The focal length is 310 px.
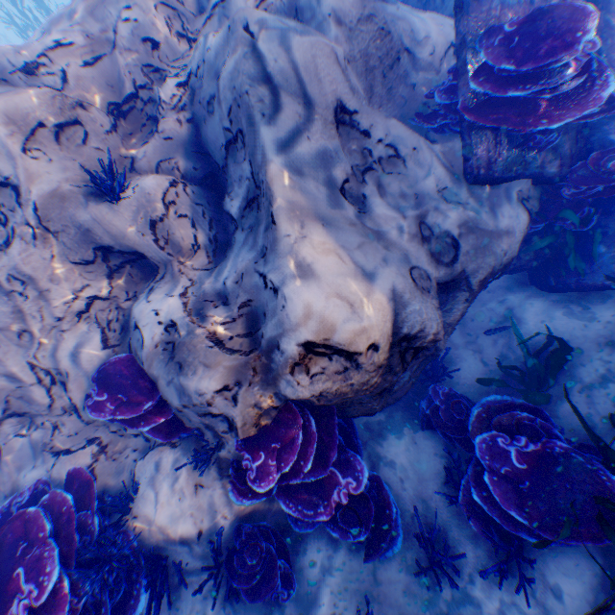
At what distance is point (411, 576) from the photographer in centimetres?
330

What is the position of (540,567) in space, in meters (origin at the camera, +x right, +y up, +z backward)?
(2.30, -2.57, -3.04)

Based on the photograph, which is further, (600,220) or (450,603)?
(600,220)

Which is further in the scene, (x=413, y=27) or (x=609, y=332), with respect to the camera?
(x=413, y=27)

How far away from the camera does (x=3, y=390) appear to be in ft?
12.9

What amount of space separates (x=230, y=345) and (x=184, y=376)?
0.55 metres

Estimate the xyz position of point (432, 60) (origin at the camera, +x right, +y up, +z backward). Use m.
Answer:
(2.19, 4.32, -5.36)

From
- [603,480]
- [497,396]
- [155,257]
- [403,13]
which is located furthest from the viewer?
[403,13]

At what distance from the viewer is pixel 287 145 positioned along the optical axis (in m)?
3.06

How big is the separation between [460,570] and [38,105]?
23.2 feet

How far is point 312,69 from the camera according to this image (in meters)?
3.35

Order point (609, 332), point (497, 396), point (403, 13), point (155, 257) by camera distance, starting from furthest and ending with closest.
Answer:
point (403, 13) > point (609, 332) > point (155, 257) > point (497, 396)

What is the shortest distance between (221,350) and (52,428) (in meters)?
2.91

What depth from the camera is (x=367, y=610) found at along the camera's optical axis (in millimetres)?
3062

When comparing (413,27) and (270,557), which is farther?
(413,27)

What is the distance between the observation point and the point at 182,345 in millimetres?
3342

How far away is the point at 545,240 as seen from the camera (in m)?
4.77

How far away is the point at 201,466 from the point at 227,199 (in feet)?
11.1

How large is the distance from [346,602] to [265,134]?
484 centimetres

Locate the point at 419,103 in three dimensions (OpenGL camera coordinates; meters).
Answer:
(1.95, 3.55, -5.35)

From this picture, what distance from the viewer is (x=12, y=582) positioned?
9.27ft

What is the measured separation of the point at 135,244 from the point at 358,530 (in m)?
4.30

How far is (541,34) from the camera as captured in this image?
3.64m
